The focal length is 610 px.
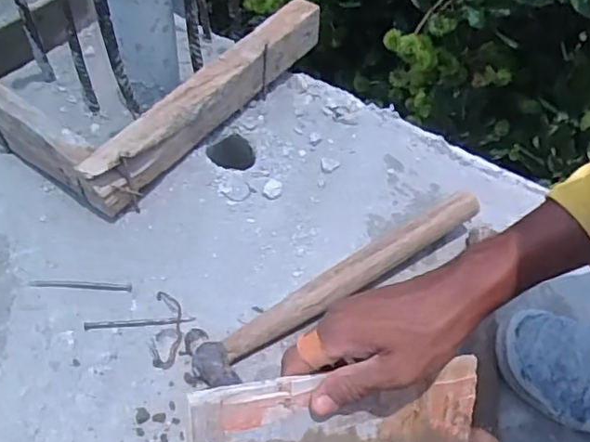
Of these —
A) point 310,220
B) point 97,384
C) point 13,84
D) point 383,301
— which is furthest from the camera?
point 13,84

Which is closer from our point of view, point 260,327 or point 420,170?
point 260,327

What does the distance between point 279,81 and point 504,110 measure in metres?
0.78

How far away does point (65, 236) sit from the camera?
0.64 meters

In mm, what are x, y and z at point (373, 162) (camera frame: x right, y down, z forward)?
(94, -70, 737)

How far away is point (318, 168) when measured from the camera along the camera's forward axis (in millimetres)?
722

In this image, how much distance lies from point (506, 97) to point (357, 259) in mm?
972

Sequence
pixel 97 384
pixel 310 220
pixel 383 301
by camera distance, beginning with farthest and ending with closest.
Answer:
pixel 310 220
pixel 97 384
pixel 383 301

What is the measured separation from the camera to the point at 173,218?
2.194 ft

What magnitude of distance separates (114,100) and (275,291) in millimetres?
332

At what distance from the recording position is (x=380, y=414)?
455mm

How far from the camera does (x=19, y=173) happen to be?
2.281 feet

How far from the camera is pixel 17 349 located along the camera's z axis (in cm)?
56.0

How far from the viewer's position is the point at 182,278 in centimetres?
62.0

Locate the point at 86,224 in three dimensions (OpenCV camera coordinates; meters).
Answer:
(-0.227, 0.003, 0.657)

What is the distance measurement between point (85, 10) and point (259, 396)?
640 millimetres

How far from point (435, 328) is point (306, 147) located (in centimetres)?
38.3

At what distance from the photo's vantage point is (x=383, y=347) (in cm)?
40.5

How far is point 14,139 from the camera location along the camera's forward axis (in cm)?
67.6

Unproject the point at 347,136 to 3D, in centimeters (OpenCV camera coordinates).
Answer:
(6.3, -10.3, 75.9)

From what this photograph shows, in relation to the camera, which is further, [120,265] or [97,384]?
[120,265]

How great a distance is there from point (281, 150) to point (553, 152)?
2.438ft

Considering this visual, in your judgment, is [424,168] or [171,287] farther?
[424,168]
